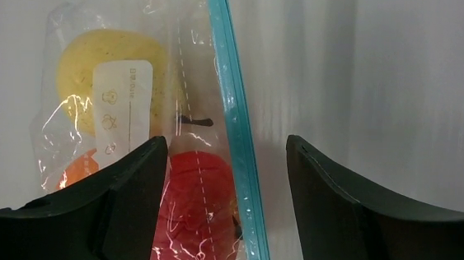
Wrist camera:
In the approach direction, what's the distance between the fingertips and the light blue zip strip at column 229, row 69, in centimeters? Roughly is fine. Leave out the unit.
2
